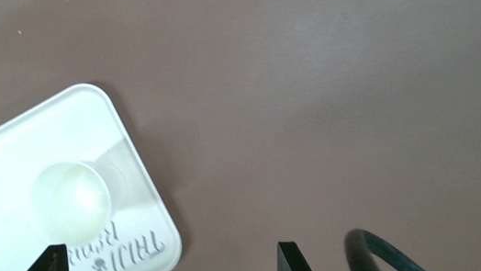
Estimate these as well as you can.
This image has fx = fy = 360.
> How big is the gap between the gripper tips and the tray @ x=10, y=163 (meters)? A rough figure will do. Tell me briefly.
Around 0.30 meters to the tray @ x=10, y=163.
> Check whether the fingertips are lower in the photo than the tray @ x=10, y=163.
Yes.
